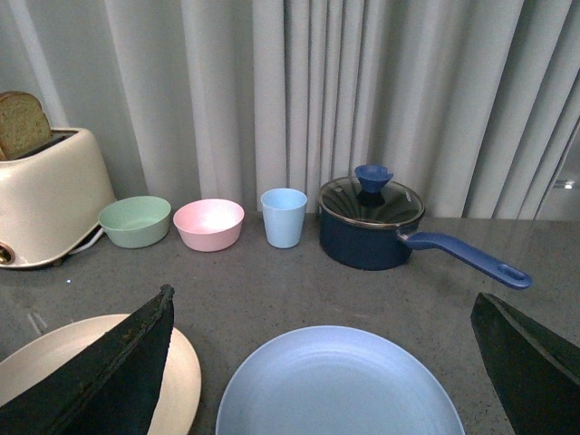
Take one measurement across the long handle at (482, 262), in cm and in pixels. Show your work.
Real size ≈ 16.6 cm
Edges: (409, 234), (532, 282)
Size in the image = √((532 − 409)² + (282 − 234)²) = 132 px
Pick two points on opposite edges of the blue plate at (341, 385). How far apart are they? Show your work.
Real size ≈ 20.8 cm
Edges: (230, 380), (437, 380)
Size in the image = 437 − 230 = 207 px
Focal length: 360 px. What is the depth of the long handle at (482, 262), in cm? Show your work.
Depth = focal length × real size ÷ size in the image = 360 × 16.6 ÷ 132 = 45.3 cm
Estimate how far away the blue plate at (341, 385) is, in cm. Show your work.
Depth = focal length × real size ÷ size in the image = 360 × 20.8 ÷ 207 = 36.2 cm
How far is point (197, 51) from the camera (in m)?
0.56
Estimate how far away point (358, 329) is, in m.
0.42
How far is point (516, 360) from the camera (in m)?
0.08
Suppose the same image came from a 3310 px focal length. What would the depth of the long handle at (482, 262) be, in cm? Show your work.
Depth = focal length × real size ÷ size in the image = 3310 × 16.6 ÷ 132 = 416.3 cm
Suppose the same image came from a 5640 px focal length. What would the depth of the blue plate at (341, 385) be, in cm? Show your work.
Depth = focal length × real size ÷ size in the image = 5640 × 20.8 ÷ 207 = 566.7 cm
